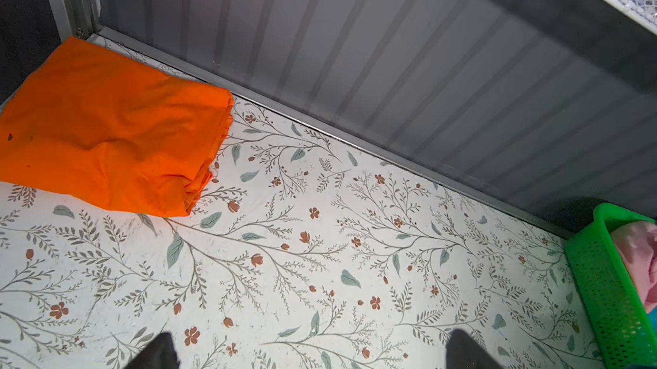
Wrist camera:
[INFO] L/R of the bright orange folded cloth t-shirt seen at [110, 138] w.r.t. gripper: Left
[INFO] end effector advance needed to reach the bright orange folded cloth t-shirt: 0.299 m
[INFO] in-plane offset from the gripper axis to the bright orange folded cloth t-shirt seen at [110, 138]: Left 0.235 m, down 0.057 m
